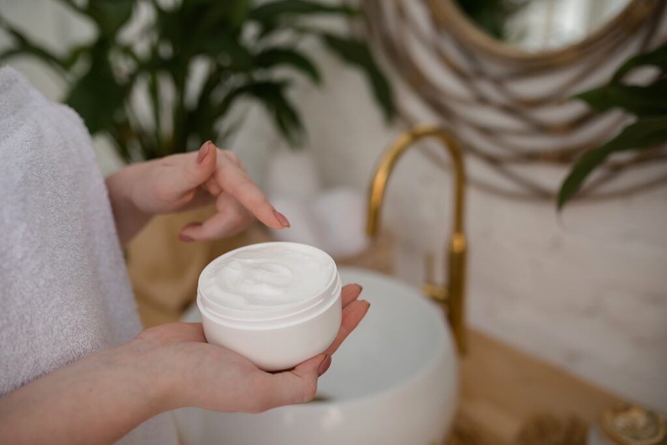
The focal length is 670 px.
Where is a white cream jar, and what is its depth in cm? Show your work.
Pixel: (271, 302)
Edges: (197, 300), (339, 305)
Span in pixels = √((339 - 197)² + (305 - 300)²) = 142 px
Actual span ≈ 9.1 cm
Distance = focal length × actual span / span in pixels = 670 × 9.1 / 142 = 42.9 cm
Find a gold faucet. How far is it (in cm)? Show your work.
Pixel: (456, 238)
Edges: (406, 131), (464, 352)
Span in pixels = √((464 - 406)² + (352 - 131)²) = 228 px
Actual span ≈ 30.3 cm
Distance = focal length × actual span / span in pixels = 670 × 30.3 / 228 = 89.0 cm
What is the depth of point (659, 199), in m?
0.824
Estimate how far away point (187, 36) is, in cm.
99.7
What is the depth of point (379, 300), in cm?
83.3
